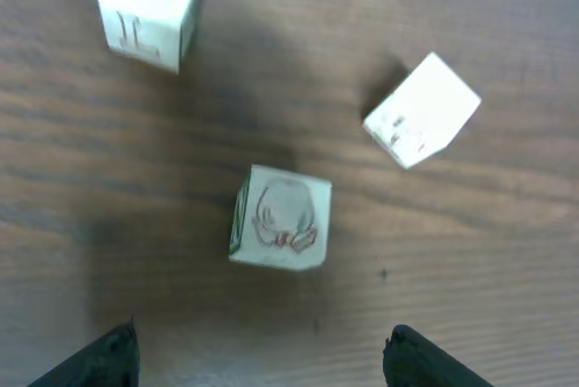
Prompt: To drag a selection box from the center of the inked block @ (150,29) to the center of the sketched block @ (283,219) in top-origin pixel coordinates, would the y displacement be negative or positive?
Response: positive

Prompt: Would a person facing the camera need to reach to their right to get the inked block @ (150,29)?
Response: yes

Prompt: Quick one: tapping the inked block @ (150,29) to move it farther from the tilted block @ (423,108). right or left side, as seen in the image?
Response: right

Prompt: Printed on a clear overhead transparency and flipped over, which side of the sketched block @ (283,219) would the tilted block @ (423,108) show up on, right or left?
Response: left

